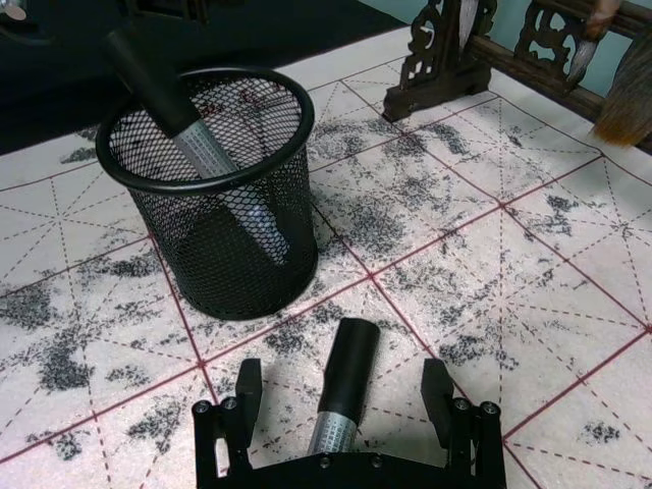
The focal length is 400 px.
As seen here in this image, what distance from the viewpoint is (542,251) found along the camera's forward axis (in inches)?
9.06

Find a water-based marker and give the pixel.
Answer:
(343, 380)

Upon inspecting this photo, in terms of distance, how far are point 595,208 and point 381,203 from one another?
0.135 metres

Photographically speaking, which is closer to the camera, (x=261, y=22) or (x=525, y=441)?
(x=525, y=441)

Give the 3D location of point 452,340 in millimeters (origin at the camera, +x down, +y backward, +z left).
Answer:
(47, -199, -63)

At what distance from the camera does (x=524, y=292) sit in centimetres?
21.3

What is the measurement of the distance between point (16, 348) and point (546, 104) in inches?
15.70

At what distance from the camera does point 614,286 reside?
213 millimetres

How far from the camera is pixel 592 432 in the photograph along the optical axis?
16.9 centimetres

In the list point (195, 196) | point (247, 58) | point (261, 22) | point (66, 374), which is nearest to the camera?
point (195, 196)

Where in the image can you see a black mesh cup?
[209,229]

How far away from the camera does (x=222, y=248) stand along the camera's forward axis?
6.57 inches

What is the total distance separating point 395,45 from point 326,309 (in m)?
0.306

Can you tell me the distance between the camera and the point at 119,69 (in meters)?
0.162

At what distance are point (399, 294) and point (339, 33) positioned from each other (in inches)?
12.79

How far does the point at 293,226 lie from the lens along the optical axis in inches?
7.21

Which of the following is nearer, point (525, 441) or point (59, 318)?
point (525, 441)

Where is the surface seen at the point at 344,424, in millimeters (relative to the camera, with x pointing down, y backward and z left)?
(72, -161, -7)

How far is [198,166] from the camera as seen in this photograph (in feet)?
0.599
